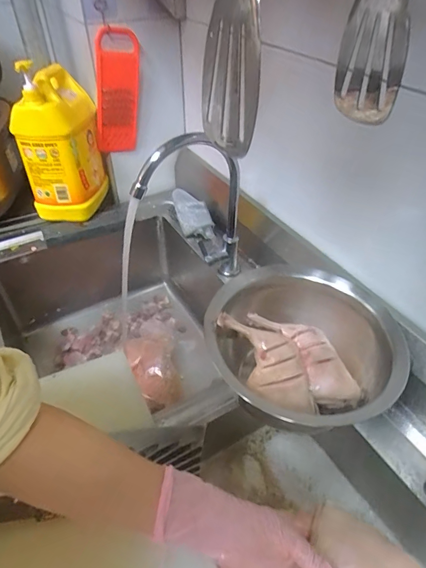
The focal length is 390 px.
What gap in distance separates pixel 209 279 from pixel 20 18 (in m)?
0.721

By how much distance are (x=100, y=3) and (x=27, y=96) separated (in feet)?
0.818

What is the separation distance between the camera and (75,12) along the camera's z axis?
0.823 m

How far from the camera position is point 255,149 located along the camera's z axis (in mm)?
946

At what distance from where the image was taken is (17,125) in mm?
787

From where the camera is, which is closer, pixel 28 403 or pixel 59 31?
pixel 28 403

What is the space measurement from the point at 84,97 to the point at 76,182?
20.7 centimetres

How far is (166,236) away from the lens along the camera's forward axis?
3.376 ft

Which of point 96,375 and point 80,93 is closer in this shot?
point 96,375

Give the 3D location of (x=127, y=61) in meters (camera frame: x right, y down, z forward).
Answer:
(-0.187, -0.486, 0.849)

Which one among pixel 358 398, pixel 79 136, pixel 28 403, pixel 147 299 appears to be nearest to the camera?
pixel 28 403

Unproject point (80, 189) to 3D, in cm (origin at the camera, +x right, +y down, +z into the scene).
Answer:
(-29.3, -20.8, 85.9)

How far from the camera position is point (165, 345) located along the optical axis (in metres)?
0.894

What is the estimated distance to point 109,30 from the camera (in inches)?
32.07

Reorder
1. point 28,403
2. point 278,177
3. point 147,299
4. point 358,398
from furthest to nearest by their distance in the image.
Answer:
point 147,299, point 278,177, point 358,398, point 28,403

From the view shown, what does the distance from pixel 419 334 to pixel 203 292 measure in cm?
56.7

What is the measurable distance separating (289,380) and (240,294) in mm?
153

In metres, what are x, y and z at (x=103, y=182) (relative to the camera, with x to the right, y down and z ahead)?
(-0.269, -0.249, 0.956)

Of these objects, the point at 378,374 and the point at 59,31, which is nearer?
the point at 378,374

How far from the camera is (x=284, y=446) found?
68.3cm

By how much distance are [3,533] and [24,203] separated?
747 mm

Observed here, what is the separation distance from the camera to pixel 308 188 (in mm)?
811

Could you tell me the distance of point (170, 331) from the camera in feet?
3.125
